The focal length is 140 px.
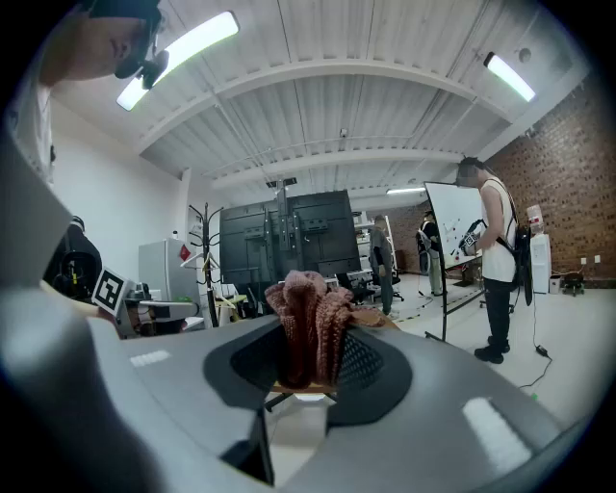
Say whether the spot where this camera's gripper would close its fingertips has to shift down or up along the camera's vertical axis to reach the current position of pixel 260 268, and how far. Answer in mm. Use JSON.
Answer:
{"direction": "down", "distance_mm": 136}

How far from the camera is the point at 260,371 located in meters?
0.065

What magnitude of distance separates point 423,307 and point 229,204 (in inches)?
178.70

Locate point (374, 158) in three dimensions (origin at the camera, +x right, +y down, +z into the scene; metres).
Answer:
(1.157, -1.535, 2.243)

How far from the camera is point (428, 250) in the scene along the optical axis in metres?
2.381

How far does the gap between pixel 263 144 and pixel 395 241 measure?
4.828 m

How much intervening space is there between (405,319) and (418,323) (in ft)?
0.781

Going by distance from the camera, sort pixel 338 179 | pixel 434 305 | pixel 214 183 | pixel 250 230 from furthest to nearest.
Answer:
pixel 338 179 → pixel 214 183 → pixel 434 305 → pixel 250 230

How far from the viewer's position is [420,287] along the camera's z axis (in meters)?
3.106

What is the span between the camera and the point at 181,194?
192.2 centimetres

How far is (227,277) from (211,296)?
21.7 cm

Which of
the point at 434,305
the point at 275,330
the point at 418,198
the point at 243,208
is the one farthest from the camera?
the point at 418,198

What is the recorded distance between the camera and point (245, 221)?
48.13 inches

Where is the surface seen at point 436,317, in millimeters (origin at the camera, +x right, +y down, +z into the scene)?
(1838, 1054, 1585)

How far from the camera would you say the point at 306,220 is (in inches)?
42.74

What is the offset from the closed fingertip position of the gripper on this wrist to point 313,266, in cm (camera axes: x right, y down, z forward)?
(3.4, 11.2, 100.0)

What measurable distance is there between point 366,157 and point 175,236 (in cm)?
310.1

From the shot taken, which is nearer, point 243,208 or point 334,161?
point 243,208

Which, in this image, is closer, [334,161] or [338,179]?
[334,161]

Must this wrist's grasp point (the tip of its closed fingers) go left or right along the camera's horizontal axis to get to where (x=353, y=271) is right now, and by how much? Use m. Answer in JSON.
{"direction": "right", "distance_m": 0.342}

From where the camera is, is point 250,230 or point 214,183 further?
point 214,183

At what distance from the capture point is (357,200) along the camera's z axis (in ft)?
12.785

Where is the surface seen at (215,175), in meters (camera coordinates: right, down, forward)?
(-1.881, -1.373, 2.442)

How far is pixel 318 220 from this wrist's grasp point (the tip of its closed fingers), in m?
1.007

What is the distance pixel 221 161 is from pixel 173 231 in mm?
1473

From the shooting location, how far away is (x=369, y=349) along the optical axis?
62 millimetres

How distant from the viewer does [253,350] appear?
62mm
